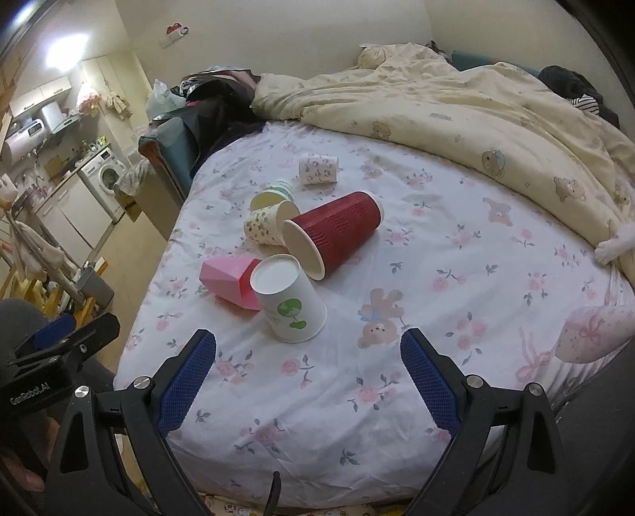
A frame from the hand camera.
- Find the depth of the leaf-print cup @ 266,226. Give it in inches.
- 13.5 in
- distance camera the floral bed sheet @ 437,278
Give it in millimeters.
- 272 mm
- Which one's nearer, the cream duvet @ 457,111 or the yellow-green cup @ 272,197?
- The yellow-green cup
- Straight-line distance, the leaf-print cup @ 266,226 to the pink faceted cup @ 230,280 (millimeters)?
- 99 mm
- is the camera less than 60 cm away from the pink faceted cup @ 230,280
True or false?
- True
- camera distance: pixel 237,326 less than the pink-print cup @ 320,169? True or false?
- True
